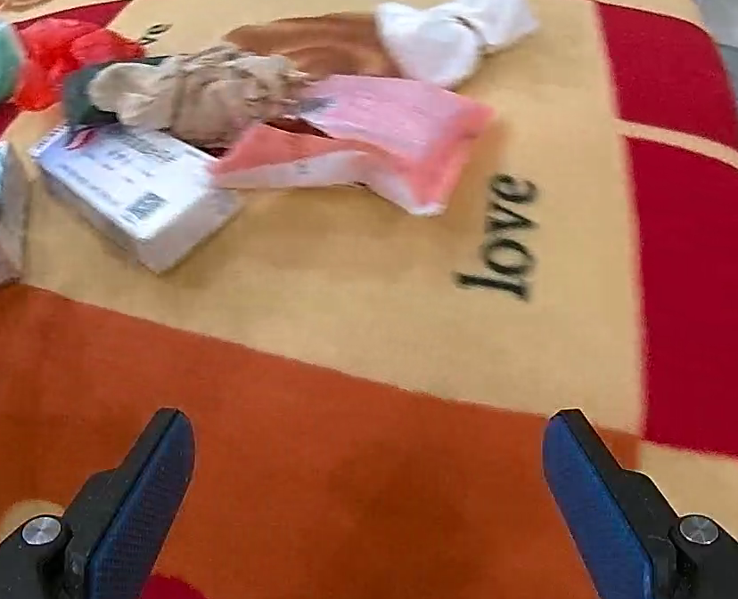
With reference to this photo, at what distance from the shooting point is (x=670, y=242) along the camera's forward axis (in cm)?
17.9

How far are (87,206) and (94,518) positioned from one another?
0.531 feet

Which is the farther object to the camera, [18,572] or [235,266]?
[235,266]

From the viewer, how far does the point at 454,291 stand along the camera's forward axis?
7.00 inches

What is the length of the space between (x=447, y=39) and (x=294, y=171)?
0.324ft

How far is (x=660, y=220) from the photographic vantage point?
18.5 centimetres

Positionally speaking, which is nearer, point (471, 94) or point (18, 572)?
point (18, 572)

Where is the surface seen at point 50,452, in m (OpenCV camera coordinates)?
(-0.106, 0.052, 0.158)

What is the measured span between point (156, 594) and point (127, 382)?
0.07 metres

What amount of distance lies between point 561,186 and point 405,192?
0.210ft

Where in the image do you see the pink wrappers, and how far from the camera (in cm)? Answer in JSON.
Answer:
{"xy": [373, 150], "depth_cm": 18.4}

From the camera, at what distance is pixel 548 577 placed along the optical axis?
0.12 meters

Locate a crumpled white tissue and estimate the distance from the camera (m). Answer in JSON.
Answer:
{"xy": [458, 26], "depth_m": 0.226}

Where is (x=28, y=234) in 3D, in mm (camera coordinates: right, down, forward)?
(-157, -29, 218)

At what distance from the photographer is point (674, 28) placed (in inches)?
10.25

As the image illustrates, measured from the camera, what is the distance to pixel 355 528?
0.14 m

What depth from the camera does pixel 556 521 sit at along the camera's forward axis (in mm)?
134

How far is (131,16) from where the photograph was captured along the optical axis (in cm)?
33.9

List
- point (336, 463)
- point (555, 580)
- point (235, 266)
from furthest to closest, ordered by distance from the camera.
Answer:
point (235, 266)
point (336, 463)
point (555, 580)
